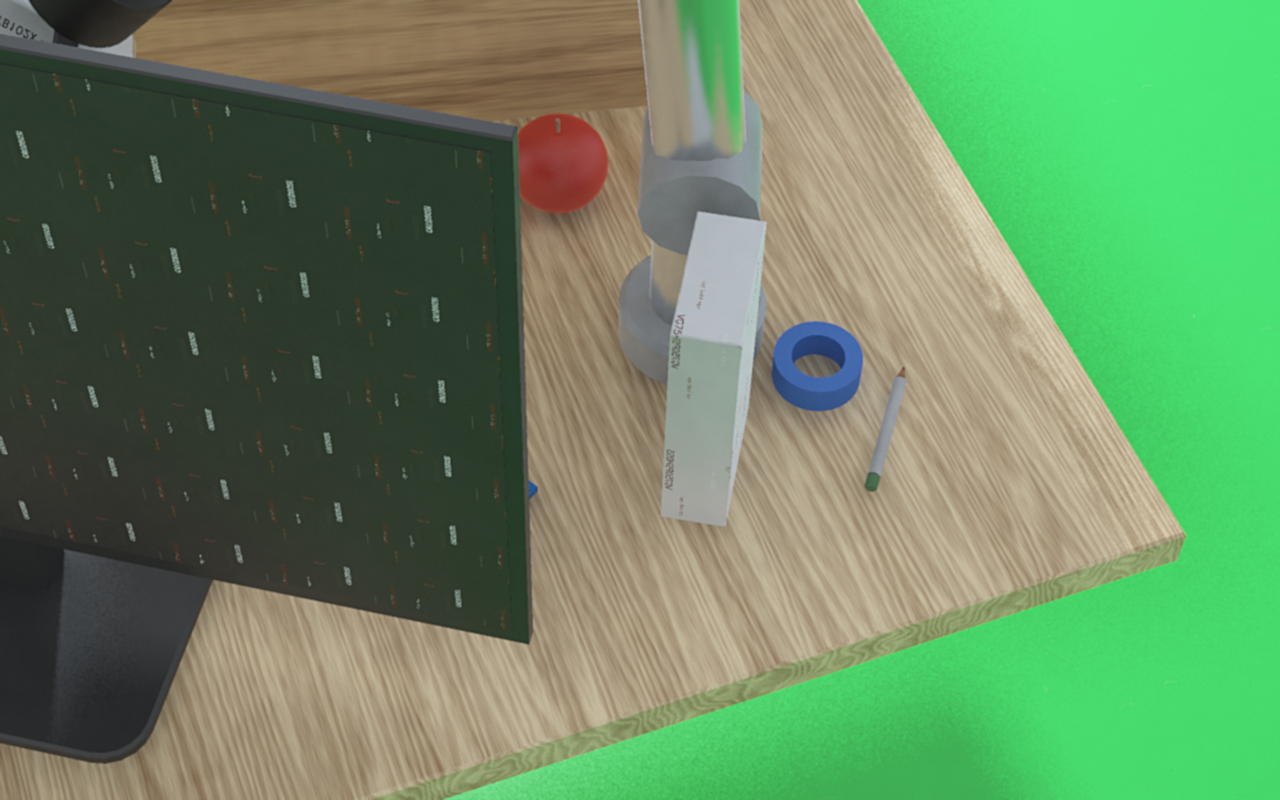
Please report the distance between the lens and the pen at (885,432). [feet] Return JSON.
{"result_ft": 4}
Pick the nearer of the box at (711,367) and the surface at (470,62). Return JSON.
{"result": "box at (711,367)"}
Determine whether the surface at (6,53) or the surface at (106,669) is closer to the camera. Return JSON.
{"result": "surface at (6,53)"}
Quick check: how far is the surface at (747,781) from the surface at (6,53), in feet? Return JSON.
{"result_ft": 4}
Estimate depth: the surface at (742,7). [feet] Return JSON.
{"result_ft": 5}
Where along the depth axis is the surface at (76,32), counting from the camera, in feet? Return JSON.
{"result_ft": 4}
